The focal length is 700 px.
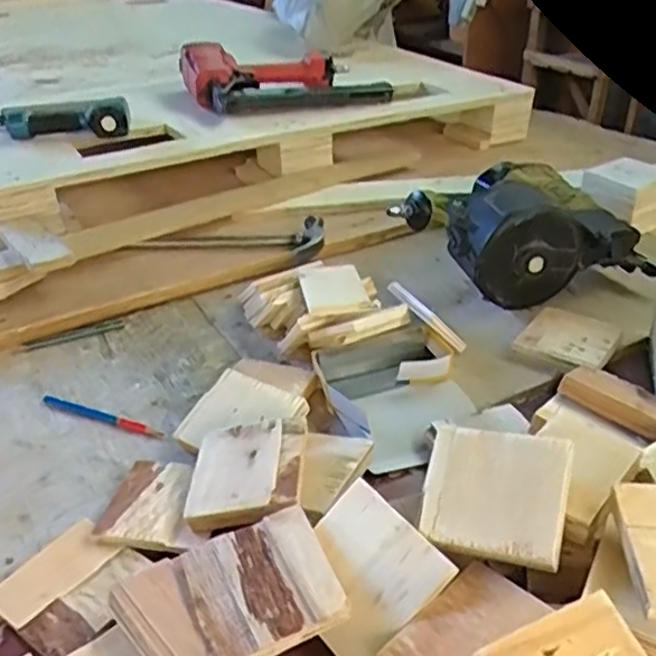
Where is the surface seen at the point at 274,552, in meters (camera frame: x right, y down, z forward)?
(-0.035, 0.148, 0.459)

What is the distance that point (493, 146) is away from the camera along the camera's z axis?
122.8cm

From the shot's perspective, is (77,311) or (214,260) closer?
(77,311)

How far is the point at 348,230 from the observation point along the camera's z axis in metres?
0.94

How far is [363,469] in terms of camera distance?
0.55 m

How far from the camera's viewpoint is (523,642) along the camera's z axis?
1.199 feet

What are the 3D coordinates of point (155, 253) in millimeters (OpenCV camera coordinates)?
(-214, -92, 859)

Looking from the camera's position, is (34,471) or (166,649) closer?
(166,649)

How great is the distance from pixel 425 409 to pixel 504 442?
0.593ft

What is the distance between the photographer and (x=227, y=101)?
3.582 feet

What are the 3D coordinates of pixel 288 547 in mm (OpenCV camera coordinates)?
(-26, 144, 456)

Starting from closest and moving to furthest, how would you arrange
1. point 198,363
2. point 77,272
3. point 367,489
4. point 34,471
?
point 367,489
point 34,471
point 198,363
point 77,272

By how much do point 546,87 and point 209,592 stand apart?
2459 mm

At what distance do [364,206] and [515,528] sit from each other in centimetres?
63.9

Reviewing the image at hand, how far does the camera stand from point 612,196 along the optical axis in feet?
3.02

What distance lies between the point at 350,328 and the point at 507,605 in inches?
12.76

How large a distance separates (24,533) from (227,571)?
7.66 inches

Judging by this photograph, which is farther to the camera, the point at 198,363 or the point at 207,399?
the point at 198,363

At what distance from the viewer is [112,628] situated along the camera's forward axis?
0.45m

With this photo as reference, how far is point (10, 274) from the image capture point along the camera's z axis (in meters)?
0.79

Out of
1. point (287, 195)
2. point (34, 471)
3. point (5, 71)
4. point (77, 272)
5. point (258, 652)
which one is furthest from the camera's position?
point (5, 71)

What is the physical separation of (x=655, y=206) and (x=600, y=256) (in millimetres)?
207

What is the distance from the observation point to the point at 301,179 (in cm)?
103.6
